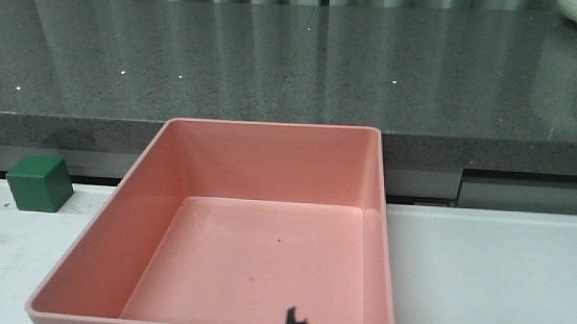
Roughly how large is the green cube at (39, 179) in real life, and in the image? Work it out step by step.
Physical size ≈ 6.4 cm
Opposite edges: (39, 156), (39, 210)
Size in the image = 210 − 156 = 54 px
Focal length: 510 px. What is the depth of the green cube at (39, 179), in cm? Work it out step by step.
Distance = focal length × physical size / size in the image = 510 × 6.4 / 54 = 60.4 cm
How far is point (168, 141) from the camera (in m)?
0.563
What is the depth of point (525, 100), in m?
0.634
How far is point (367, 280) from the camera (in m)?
0.462
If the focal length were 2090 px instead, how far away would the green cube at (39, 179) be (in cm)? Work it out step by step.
Distance = focal length × physical size / size in the image = 2090 × 6.4 / 54 = 247.7 cm
